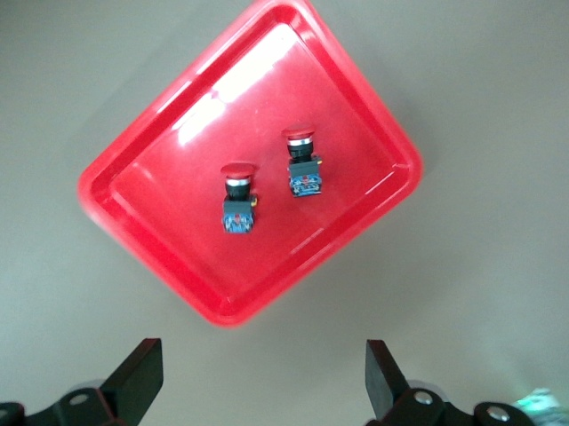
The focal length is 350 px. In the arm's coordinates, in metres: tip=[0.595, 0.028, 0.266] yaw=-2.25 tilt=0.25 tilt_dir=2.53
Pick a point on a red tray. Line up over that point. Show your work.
Red tray: at (179, 203)
Going straight down, the gripper lands at: (274, 194)
Offset right in the image ~ -0.117 m
Offset up in the image ~ -0.007 m
Image right, in the arm's axes = (cos(yaw), sin(yaw)) = (cos(-2.25), sin(-2.25)) = (-0.628, -0.778)
Image up, in the arm's axes = (-sin(yaw), cos(yaw)) = (0.778, -0.628)
Move = offset right * image right + offset up * image up = -0.117 * (-0.628, -0.778) + (-0.007) * (0.778, -0.628) = (0.068, 0.095) m
New position = tip + move = (0.595, 0.028) + (0.068, 0.095) = (0.663, 0.123) m
Distance to move = sqrt(0.068**2 + 0.095**2) = 0.117 m
Lined up already (within 0.02 m)? 0.117 >= 0.02, so no
